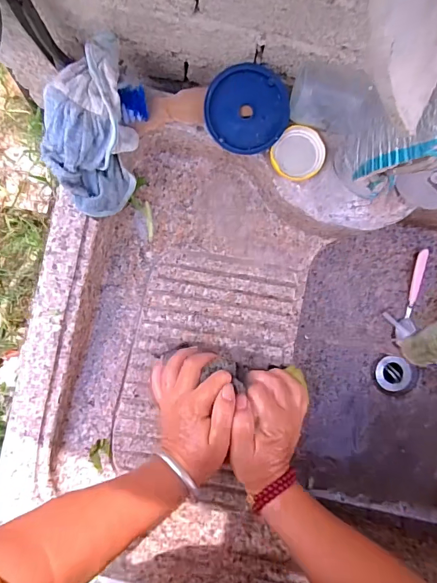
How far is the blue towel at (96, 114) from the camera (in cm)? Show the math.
Endpoints: (85, 43), (120, 211)
True size ≈ 18.6 cm
Apparent size = √((120 − 85)² + (211 − 43)²) = 172 px
Focal length ≈ 380 px
Depth = focal length × true size / apparent size = 380 × 18.6 / 172 = 41.1 cm
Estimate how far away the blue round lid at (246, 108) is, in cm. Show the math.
Endpoints: (247, 62), (247, 155)
True size ≈ 10.1 cm
Apparent size = 155 − 62 = 93 px
Depth = focal length × true size / apparent size = 380 × 10.1 / 93 = 41.3 cm
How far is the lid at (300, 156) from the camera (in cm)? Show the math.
Endpoints: (268, 153), (326, 153)
True size ≈ 6.3 cm
Apparent size = 326 − 268 = 58 px
Depth = focal length × true size / apparent size = 380 × 6.3 / 58 = 41.3 cm
